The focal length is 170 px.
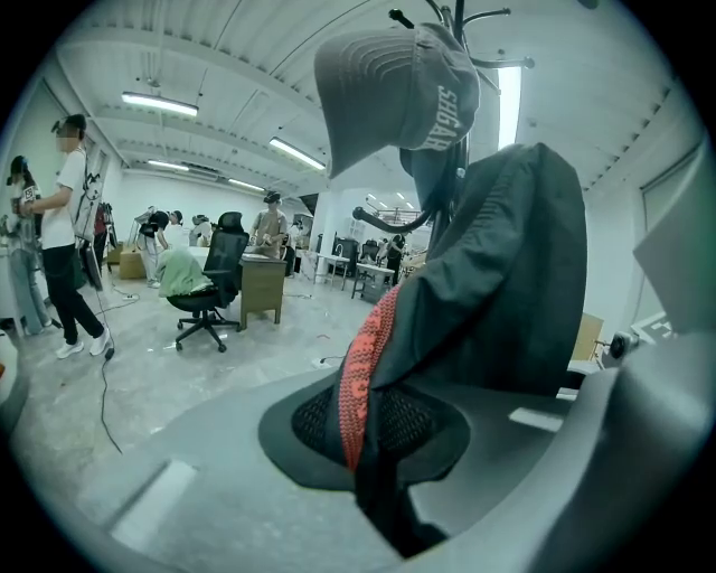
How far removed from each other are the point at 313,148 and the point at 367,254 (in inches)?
111.74

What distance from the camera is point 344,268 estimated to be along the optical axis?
441.4 centimetres

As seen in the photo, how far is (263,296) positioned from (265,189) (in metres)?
4.236

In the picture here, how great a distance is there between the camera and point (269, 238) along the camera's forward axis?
214.6 centimetres

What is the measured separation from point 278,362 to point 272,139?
315.3 centimetres

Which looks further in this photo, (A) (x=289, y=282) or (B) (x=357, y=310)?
(A) (x=289, y=282)

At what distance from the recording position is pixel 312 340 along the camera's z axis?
1.767 metres

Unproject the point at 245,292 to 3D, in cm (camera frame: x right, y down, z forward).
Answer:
(-111.0, 9.3, 150.8)

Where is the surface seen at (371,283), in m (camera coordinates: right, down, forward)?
(0.326, 0.006, 3.615)

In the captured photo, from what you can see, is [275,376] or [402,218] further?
[402,218]

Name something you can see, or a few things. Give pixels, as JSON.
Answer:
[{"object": "cap", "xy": [392, 84]}, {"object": "cloth", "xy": [492, 292]}]

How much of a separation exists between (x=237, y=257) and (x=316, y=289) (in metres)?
2.447

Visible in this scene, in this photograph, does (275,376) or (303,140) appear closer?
(275,376)

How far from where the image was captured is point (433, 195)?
167mm

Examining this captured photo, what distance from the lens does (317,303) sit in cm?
288.8

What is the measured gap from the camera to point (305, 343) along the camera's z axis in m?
1.694

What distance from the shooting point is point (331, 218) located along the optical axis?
4455mm

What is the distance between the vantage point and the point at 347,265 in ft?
14.151
